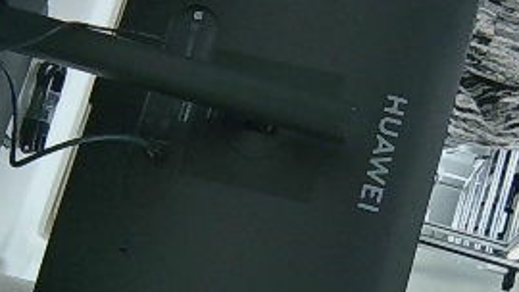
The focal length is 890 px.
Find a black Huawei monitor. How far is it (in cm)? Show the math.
Pixel: (225, 269)
Edge pixels: (93, 95), (429, 186)
Apparent size = sqrt((429 - 93)**2 + (186 - 95)**2) = 348 px
Actual size ~ 31.6 cm
Depth = focal length * actual size / apparent size = 890 * 31.6 / 348 = 80.8 cm
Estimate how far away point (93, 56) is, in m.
0.710
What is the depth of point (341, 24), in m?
0.799
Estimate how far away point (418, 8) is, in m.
0.796
